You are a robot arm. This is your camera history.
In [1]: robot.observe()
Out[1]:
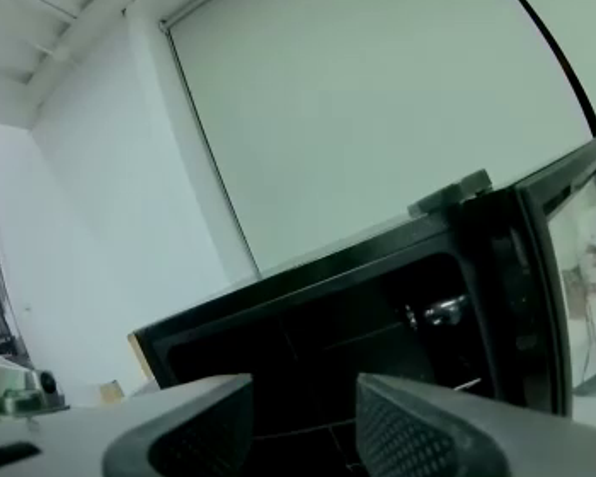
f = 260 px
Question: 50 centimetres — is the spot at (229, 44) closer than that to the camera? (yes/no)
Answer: no

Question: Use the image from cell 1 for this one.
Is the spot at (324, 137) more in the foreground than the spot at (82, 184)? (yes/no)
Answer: yes

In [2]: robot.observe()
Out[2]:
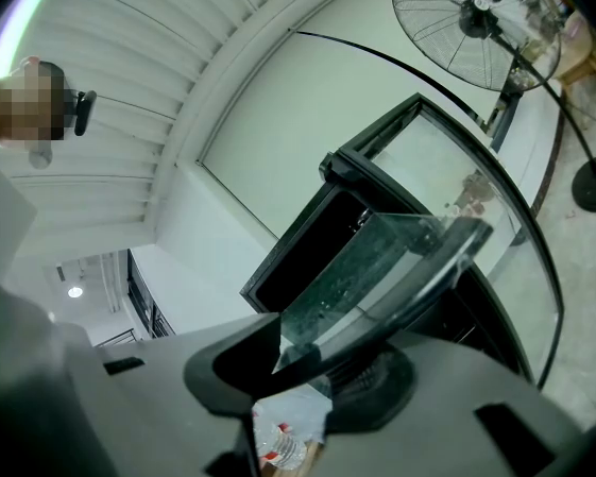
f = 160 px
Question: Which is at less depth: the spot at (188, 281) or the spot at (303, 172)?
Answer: the spot at (303, 172)

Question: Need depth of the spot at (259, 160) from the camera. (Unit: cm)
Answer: approximately 122.9 centimetres

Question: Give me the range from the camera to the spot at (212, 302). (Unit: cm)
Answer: approximately 145.6 centimetres

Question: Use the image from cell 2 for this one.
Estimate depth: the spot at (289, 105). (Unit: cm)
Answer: approximately 105.7 centimetres

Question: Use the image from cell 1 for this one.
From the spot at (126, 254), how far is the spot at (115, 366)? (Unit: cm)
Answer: approximately 71.2 centimetres

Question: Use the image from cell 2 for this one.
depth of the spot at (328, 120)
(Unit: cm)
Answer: approximately 97.8 centimetres

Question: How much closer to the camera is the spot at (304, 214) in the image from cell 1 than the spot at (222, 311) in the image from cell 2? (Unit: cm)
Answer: 36.6 centimetres

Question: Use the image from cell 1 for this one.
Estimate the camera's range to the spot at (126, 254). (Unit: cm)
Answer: approximately 109.5 centimetres

